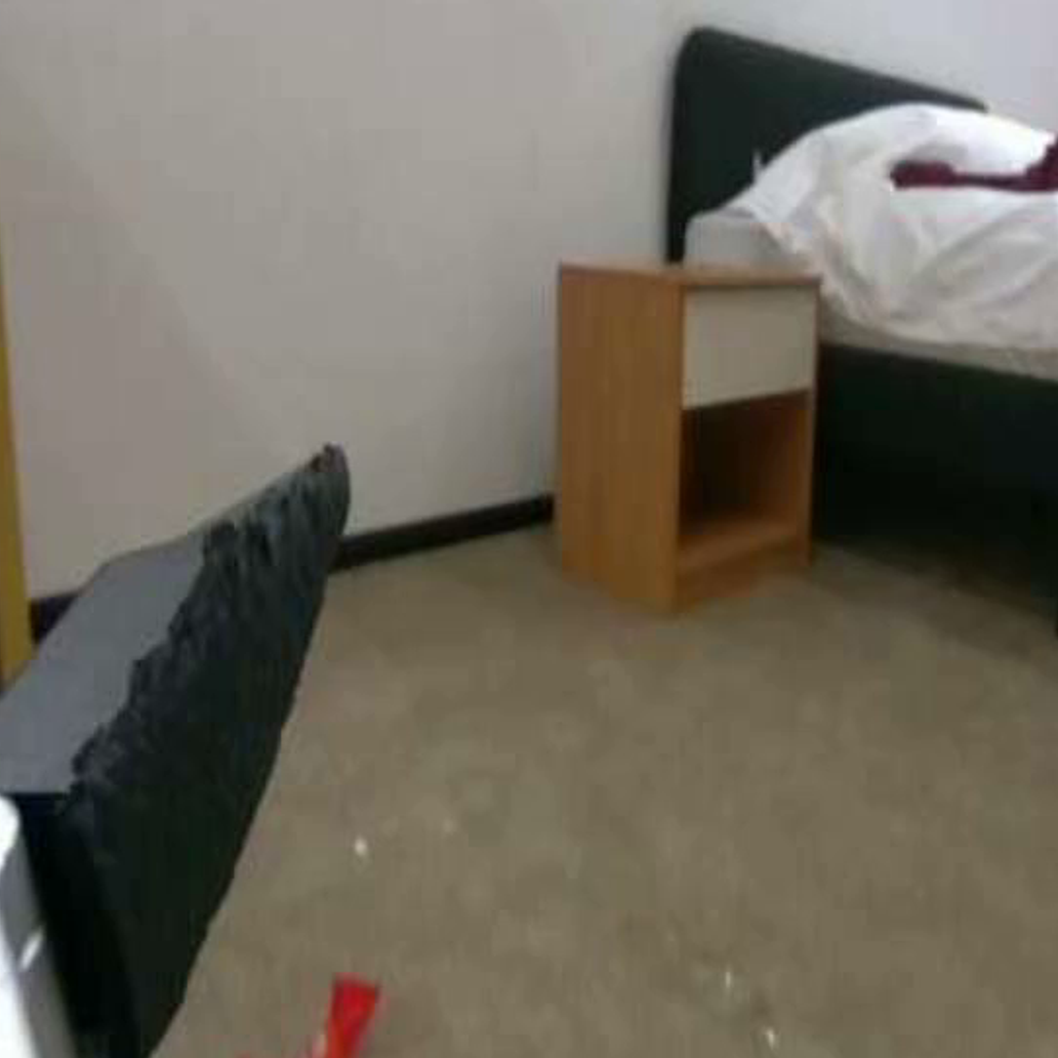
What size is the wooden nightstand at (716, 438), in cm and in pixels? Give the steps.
Physical span ~ 47.7 cm
Opposite edges: (558, 436), (810, 440)
Apparent span = sqrt((810 - 558)**2 + (440 - 436)**2) = 252 px
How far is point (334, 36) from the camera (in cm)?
158.6
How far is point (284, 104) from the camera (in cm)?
154.6
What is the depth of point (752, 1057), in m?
0.77
